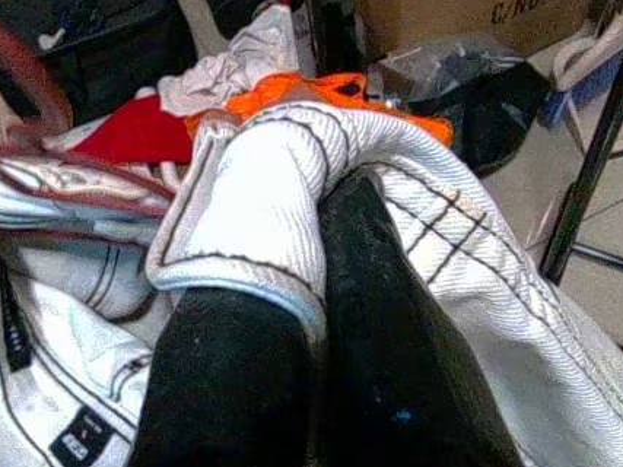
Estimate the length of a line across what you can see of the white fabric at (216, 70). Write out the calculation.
Physical span ≈ 29.7 cm
Edge pixels: (161, 98), (293, 33)
Span in the image = √((293 − 161)² + (98 − 33)²) = 147 px
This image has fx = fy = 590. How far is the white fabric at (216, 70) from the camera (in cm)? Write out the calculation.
Distance from the camera = focal length × physical span / span in the image = 590 × 29.7 / 147 = 119.2 cm
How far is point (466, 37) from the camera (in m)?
1.06
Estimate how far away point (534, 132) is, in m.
1.10
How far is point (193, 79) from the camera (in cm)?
121.0
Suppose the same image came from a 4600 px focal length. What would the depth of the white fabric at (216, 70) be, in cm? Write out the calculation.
Distance from the camera = focal length × physical span / span in the image = 4600 × 29.7 / 147 = 929.4 cm
